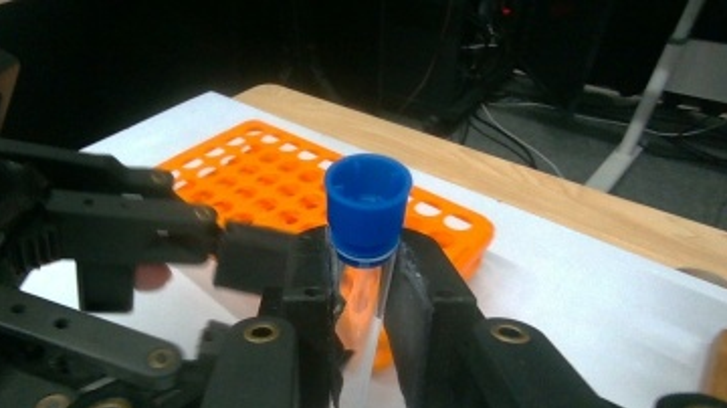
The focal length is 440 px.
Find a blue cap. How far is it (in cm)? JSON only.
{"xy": [368, 180], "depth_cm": 7.3}
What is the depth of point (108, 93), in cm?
108.7
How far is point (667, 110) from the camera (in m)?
1.687
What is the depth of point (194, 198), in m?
0.321
